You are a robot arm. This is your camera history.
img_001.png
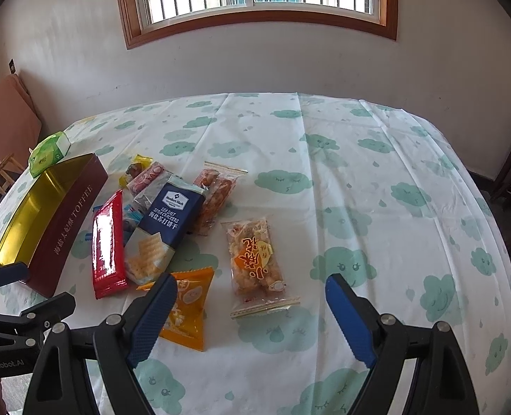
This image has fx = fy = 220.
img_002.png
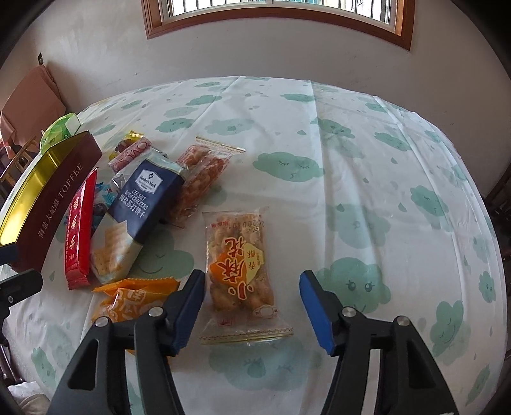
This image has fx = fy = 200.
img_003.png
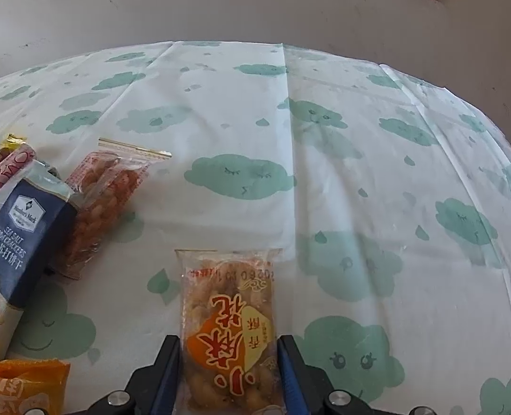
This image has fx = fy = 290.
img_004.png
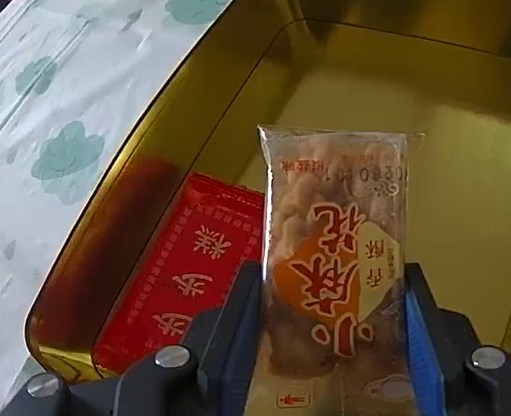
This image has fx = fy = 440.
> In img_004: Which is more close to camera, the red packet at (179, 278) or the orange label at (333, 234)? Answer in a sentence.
I'd say the orange label.
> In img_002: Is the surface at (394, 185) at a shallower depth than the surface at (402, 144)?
Yes.
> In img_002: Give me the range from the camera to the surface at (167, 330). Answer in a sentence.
The depth is 2.5 inches.
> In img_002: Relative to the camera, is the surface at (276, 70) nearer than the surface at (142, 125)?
No.
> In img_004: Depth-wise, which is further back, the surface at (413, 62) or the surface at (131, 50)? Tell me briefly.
Farther: the surface at (131, 50)
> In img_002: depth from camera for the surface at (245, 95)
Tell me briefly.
Maybe 12.4 inches.
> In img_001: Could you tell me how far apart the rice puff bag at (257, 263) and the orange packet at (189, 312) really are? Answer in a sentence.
That's roughly 2.8 inches.
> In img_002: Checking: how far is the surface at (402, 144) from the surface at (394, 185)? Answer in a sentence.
It comes to 5.0 inches.
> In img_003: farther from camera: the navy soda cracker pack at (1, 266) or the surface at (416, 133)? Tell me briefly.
The surface at (416, 133), by depth.
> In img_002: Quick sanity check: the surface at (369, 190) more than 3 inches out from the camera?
Yes.
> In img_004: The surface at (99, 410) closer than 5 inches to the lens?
Yes.
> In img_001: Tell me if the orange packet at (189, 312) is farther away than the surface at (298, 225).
No.
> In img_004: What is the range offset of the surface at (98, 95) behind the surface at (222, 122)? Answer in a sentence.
It's 2.3 inches farther away.
